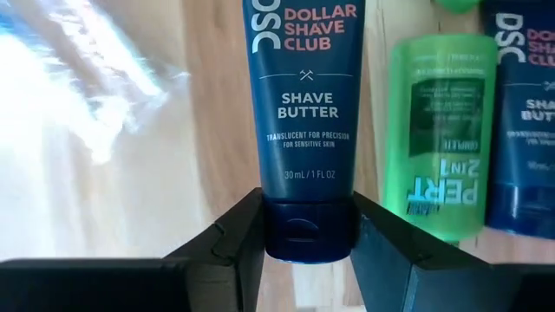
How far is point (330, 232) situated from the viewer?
0.086 metres

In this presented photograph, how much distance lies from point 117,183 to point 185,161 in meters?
0.039

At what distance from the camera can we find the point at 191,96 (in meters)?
0.139

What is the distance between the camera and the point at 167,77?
5.44 inches

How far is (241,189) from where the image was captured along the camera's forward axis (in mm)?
138

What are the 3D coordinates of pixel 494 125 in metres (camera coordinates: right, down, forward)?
(0.083, -0.013, 0.107)

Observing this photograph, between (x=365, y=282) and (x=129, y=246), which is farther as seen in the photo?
(x=129, y=246)

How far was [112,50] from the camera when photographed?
0.447 ft

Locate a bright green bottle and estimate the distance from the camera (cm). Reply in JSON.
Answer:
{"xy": [438, 165], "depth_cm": 10.4}

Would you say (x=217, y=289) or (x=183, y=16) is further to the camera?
(x=183, y=16)

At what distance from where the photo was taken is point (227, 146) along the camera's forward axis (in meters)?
0.138

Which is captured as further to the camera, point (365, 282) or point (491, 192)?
point (491, 192)

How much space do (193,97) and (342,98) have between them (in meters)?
0.083

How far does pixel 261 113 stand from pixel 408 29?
85 millimetres

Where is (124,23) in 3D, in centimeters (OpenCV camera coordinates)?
(-7.9, -6.9, 14.1)

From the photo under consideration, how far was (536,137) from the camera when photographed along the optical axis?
3.95 inches

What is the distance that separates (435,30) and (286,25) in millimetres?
79

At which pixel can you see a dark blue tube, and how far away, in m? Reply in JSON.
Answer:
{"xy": [303, 87], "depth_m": 0.084}

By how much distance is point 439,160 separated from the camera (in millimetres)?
104
